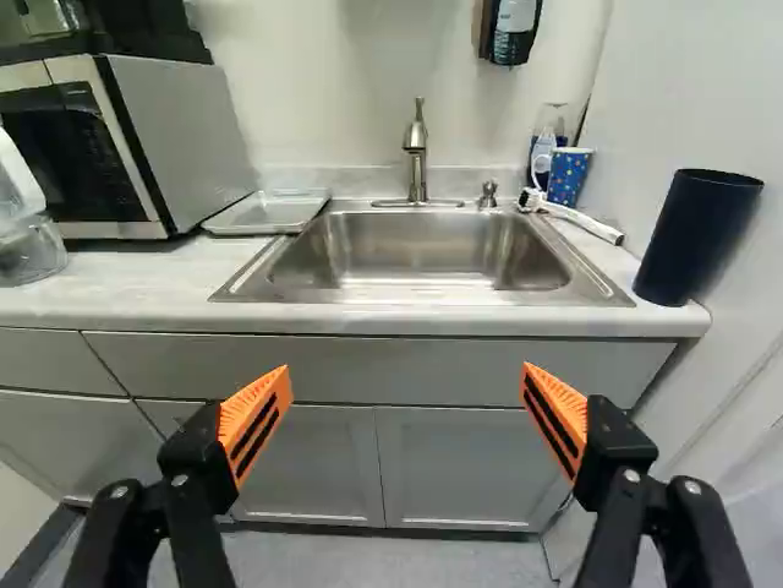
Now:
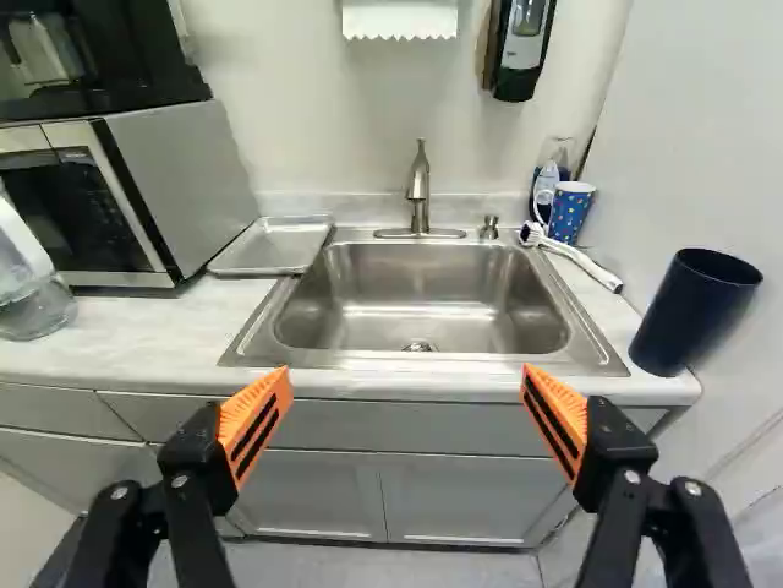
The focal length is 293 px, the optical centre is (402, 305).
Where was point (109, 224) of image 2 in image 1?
[106, 167]
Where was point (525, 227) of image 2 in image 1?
[523, 193]
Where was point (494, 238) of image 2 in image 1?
[493, 206]
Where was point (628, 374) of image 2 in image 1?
[633, 304]
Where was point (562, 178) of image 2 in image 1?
[559, 144]
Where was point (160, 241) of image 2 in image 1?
[155, 187]
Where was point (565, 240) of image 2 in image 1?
[564, 203]
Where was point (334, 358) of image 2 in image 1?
[329, 296]
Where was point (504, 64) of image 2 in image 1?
[500, 27]
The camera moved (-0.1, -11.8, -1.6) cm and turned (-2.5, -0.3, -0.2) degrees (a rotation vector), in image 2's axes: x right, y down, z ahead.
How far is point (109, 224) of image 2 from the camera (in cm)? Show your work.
In image 1: (106, 167)
Lens distortion: too large to triangulate
Depth by eye ≈ 50.1 cm
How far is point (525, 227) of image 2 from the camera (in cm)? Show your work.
In image 1: (523, 193)
Lens distortion: small
Without the rotation = (523, 193) rotated by (2.5, 0.3, 0.2) degrees = (527, 178)
Disparity in y = 178 - 227 = -49 px
Pixels from centre = 178 - 305 = -127 px
Depth = (focal length × move down - pixels from centre × move ahead) / disparity = (293 × (-11.8) - (-127) × (-1.6)) / (-49) = (-3457.4 - 203.2) / (-49) = -3660.6 / (-49) = 74.7 cm
